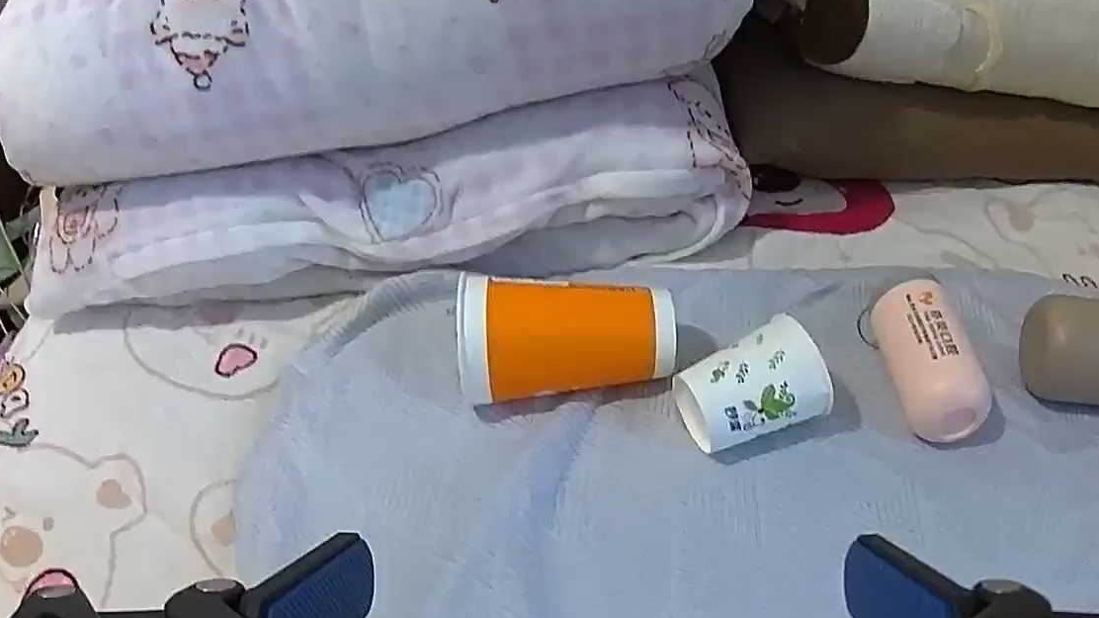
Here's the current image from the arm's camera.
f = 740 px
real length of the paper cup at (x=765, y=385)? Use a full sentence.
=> In the real world, the longest dimension of the paper cup at (x=765, y=385) is about 9.1cm.
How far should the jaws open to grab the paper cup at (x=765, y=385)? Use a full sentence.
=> The span of the paper cup at (x=765, y=385) from edge to edge is 5.6cm.
